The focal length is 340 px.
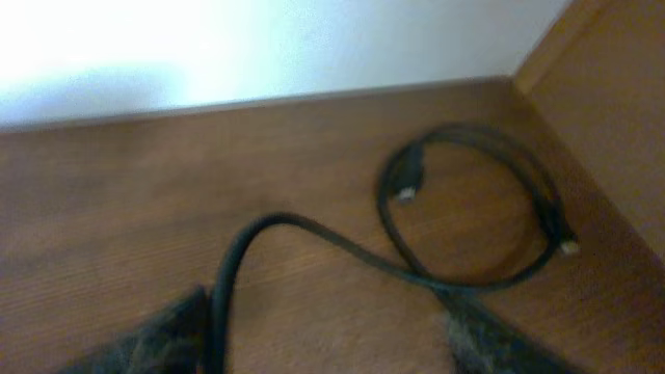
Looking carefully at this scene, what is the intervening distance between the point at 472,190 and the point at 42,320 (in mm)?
284

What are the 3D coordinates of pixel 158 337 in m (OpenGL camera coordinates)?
(-0.033, -0.029, -0.064)

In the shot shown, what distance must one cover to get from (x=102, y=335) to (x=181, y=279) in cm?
4.4

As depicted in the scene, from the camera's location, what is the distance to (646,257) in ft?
0.846

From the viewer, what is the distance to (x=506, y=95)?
0.340 meters

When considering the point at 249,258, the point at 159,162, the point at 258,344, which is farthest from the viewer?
the point at 159,162

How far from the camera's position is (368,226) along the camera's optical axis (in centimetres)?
23.2

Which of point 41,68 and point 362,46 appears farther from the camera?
point 362,46

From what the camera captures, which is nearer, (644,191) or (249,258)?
(249,258)

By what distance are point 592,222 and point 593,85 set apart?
11.3 centimetres

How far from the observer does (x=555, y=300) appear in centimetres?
22.5

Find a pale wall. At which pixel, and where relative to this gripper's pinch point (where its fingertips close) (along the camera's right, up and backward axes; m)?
(260, 42), offset (-0.047, 0.133, -0.134)

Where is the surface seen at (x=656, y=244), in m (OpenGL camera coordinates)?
(0.252, -0.046, -0.258)

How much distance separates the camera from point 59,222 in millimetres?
198

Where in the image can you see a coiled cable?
[469, 275]

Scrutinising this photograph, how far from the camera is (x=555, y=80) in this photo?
0.310 metres

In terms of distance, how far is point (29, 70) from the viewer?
0.197 meters

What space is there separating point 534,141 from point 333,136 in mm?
191

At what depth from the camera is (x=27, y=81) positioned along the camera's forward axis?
0.202m
